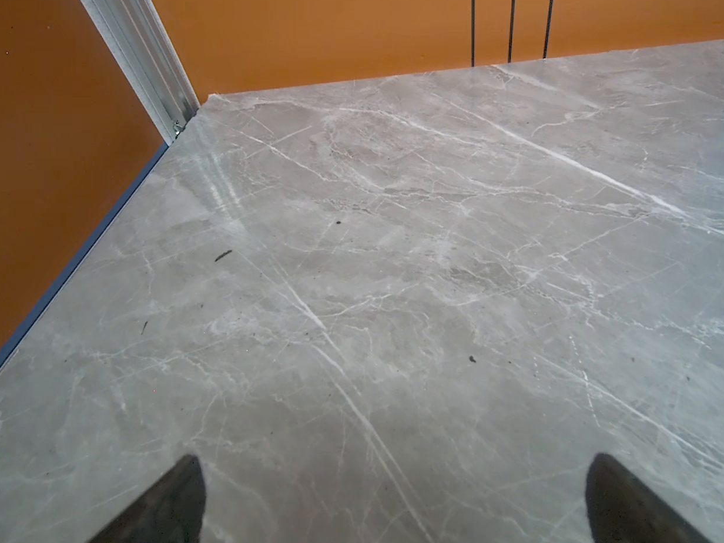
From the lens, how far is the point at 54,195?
0.35 meters

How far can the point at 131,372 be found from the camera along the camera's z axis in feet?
0.74

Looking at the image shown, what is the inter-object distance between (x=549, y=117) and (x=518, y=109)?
2.7 centimetres

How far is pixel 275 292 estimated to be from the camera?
9.52 inches

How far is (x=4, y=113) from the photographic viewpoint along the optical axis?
31.4cm

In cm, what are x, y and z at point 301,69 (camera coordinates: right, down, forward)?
(-6.5, -20.9, 43.5)

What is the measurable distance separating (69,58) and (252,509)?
39.4cm

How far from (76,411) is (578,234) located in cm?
28.4

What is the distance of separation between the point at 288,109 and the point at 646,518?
0.39m

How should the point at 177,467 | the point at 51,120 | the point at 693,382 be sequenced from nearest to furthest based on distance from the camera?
1. the point at 177,467
2. the point at 693,382
3. the point at 51,120

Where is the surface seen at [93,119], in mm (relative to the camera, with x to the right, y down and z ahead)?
(-248, -134, 387)

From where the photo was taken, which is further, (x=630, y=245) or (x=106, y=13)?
(x=106, y=13)

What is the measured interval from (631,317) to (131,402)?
252 mm

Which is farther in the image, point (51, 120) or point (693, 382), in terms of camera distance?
point (51, 120)

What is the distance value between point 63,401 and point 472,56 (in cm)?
42.2

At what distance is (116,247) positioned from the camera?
300 mm

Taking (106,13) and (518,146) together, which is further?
(106,13)

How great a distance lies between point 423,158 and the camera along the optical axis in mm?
297

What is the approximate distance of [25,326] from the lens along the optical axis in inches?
12.45

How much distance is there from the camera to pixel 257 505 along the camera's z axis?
17.0 centimetres

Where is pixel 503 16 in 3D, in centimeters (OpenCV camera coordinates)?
(13.9, -23.4, 36.6)

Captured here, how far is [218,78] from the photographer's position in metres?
0.46

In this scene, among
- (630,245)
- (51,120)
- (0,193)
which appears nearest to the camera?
(630,245)
